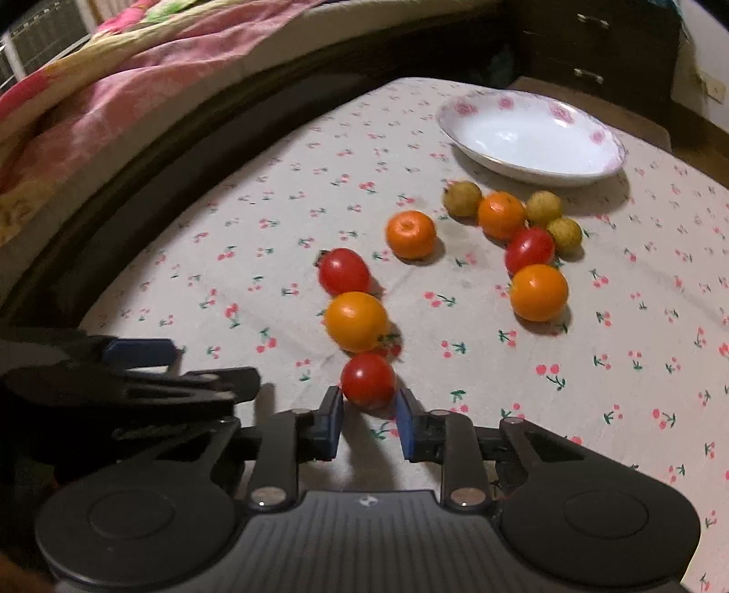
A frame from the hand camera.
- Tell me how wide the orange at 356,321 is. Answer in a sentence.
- It's about 1.4 inches across.
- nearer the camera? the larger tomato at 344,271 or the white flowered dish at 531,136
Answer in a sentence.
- The larger tomato is closer.
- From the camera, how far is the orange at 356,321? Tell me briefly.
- Estimated at 6.9 inches.
